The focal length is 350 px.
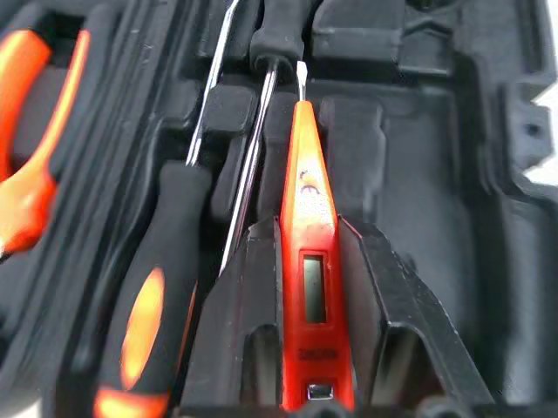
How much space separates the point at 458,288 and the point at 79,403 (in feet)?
0.387

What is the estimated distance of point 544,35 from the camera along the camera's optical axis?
0.119 meters

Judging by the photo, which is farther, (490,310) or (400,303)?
(490,310)

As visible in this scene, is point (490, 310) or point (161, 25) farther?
point (161, 25)

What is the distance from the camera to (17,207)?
11.1 cm

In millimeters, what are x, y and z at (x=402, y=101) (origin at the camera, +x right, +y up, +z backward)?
(49, 43, -135)

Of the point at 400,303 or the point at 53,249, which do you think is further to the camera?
the point at 53,249

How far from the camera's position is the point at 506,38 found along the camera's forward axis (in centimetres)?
12.3

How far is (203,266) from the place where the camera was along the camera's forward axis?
0.373 feet

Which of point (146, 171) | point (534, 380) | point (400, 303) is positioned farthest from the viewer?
point (146, 171)

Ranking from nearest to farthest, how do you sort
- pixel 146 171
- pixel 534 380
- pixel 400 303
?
pixel 400 303, pixel 534 380, pixel 146 171

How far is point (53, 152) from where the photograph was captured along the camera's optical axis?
0.119 meters

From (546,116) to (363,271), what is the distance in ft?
0.295

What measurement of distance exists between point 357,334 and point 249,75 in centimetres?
10.8

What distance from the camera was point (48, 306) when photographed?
10.1cm

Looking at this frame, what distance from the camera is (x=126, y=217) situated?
0.110 m

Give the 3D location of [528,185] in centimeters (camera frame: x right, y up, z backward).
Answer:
(7.6, 0.7, -10.3)

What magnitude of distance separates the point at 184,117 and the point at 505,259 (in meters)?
0.115

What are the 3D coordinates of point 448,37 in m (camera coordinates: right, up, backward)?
(0.066, 0.067, -0.131)

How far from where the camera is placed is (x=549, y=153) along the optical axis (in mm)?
104

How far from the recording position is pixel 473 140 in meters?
0.118

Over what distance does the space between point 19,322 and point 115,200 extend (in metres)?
0.045

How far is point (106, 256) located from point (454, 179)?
120 millimetres
